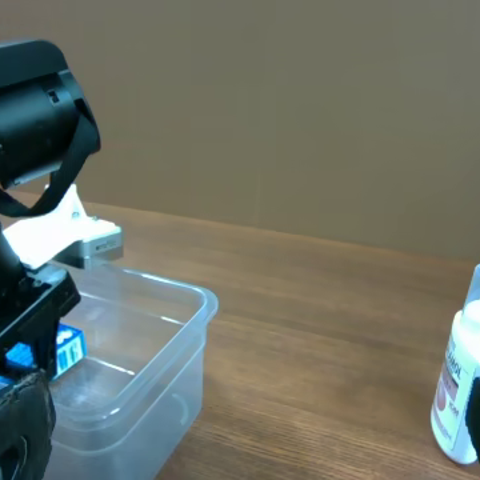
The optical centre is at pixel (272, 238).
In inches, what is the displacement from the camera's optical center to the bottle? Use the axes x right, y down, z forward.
(5.0, 2.8, 10.5)

